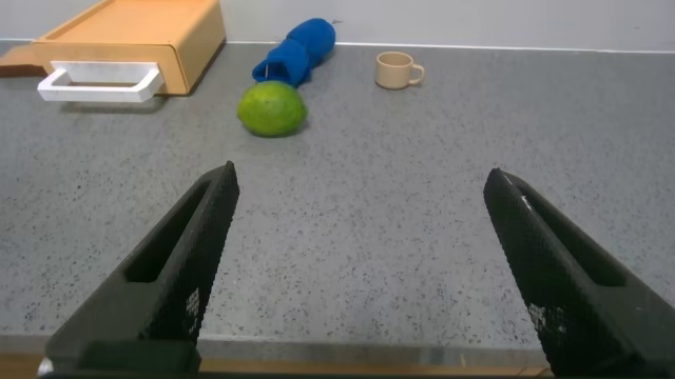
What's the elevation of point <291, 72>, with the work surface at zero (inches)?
around 1.3 inches
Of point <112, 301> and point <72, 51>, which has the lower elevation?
point <72, 51>
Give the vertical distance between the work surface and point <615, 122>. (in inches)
around 0.0 inches
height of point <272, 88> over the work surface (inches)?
around 2.3 inches
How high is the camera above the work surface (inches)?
around 10.2 inches
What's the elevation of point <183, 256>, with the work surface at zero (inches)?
around 7.4 inches
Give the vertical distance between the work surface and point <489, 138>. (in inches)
around 0.0 inches
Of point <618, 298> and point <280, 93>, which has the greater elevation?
point <618, 298>
